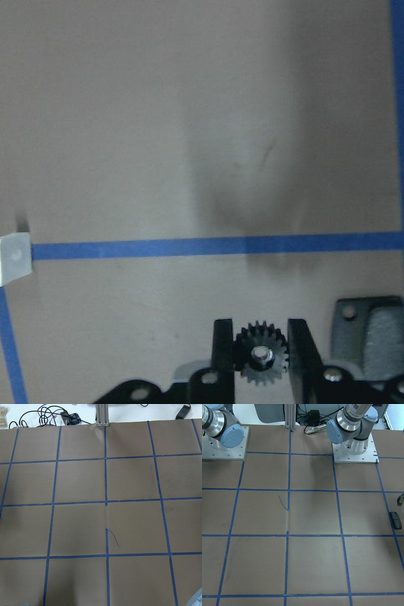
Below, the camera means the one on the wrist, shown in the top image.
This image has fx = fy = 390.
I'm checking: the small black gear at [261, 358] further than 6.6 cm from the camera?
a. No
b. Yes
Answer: b
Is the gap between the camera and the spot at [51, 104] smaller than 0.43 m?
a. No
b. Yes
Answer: b
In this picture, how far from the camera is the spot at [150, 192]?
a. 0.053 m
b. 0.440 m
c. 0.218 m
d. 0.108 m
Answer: c
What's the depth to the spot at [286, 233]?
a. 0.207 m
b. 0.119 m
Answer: a
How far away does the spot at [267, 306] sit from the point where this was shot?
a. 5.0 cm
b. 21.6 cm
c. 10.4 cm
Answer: b
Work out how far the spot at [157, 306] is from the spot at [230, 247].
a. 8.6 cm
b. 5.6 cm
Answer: b
